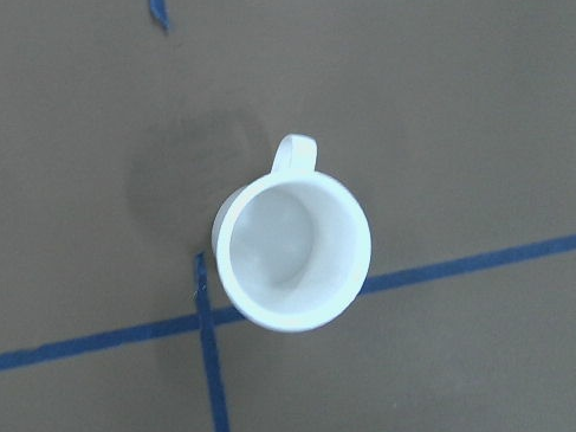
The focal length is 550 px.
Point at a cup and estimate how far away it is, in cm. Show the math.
Position in the image: (292, 231)
Edge pixels: (223, 287), (352, 197)
Size in pixels = sqrt((352 - 223)^2 + (287 - 197)^2) = 157 px
Actual size: about 8.4 cm
Distance = focal length * actual size / size in pixels = 550 * 8.4 / 157 = 29.4 cm
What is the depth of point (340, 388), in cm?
34.6
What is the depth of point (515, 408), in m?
0.357
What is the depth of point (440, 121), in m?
0.355
